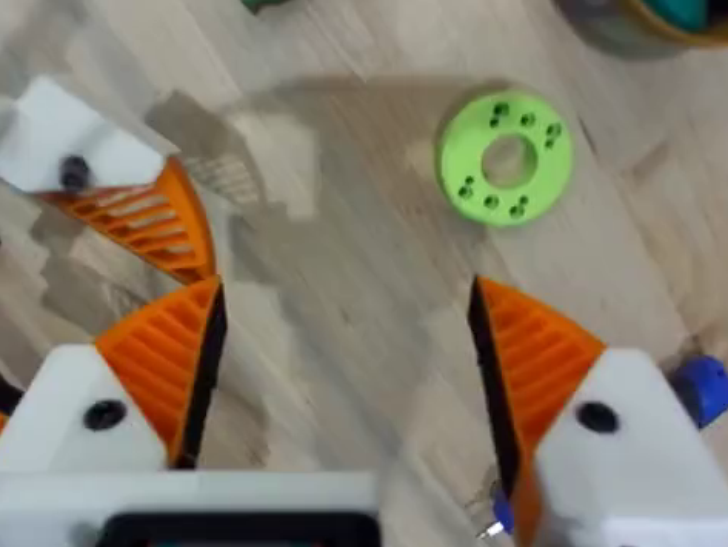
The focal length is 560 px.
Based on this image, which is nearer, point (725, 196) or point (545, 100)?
point (545, 100)

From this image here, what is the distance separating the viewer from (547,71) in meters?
0.38

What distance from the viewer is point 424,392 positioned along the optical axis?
441 mm

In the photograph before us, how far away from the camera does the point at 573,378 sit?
12.9cm

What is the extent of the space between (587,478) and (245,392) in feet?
1.17

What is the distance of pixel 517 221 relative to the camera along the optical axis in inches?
15.16

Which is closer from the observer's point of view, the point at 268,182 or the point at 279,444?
the point at 268,182

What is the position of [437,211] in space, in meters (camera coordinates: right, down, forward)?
(0.052, -0.044, 0.400)

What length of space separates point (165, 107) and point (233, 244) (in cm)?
10.1

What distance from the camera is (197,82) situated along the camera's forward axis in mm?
360

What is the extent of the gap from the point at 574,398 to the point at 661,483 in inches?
0.94

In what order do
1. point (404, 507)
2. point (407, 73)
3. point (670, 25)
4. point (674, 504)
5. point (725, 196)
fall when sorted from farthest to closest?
point (404, 507) → point (725, 196) → point (407, 73) → point (670, 25) → point (674, 504)

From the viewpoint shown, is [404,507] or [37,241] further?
[404,507]

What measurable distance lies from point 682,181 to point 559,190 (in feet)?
0.33

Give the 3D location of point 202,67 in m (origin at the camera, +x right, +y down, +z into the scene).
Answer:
(-0.105, -0.134, 0.358)

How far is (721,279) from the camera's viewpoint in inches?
17.12

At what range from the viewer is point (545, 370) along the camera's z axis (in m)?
0.13

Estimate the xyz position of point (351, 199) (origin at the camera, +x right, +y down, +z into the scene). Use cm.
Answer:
(-0.9, -5.2, 39.2)

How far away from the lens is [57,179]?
19.9 centimetres

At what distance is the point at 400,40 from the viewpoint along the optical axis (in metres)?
0.36

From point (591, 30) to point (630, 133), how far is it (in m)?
0.08

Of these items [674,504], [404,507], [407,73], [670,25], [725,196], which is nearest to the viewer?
[674,504]

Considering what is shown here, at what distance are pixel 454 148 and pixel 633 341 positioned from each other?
0.21 m
